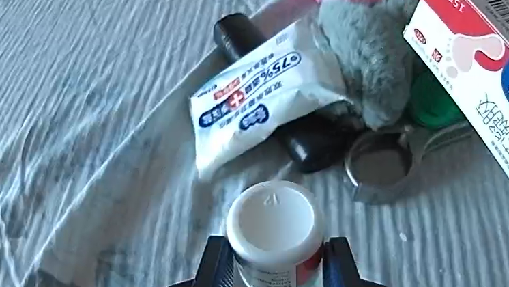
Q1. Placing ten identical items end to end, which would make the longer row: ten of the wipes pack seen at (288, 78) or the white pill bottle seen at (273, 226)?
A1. the wipes pack

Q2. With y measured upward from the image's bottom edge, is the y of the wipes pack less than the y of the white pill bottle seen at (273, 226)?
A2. no

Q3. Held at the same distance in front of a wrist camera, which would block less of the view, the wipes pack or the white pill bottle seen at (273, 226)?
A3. the white pill bottle

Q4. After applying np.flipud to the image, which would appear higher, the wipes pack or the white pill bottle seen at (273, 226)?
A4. the white pill bottle

